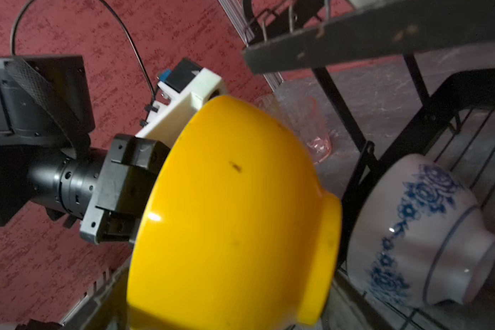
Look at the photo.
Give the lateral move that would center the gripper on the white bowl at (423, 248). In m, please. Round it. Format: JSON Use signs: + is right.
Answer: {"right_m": 0.13}
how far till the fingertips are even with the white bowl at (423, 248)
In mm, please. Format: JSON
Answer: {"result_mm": 46}
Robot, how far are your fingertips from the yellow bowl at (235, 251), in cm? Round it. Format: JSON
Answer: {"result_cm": 3}
